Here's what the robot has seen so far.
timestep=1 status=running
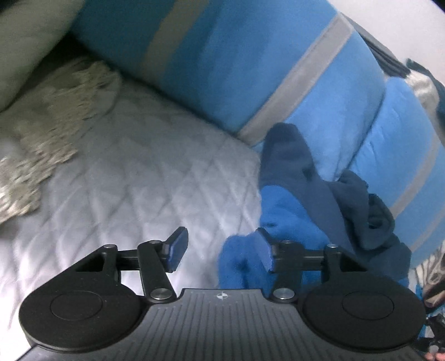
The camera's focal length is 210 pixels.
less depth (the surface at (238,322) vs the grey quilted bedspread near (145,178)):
The surface at (238,322).
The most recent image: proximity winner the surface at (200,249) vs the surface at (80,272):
The surface at (80,272).
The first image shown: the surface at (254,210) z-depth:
265 millimeters.
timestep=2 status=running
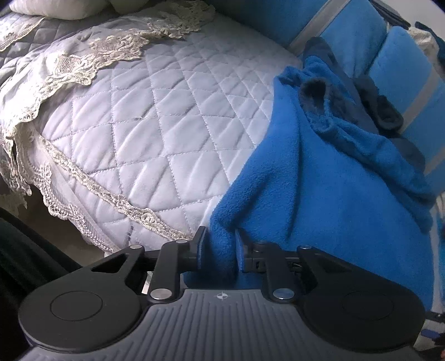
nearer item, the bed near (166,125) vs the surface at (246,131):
The bed near (166,125).
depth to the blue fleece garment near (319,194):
191 millimeters.
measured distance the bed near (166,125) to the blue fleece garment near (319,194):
164 millimeters.
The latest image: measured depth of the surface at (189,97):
213 millimeters.
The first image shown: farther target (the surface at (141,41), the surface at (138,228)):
The surface at (141,41).
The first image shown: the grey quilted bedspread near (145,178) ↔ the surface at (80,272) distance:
161 millimeters.
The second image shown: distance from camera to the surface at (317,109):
258 millimeters.
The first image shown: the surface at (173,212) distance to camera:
205 millimeters.
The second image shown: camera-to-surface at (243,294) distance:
61 millimeters.
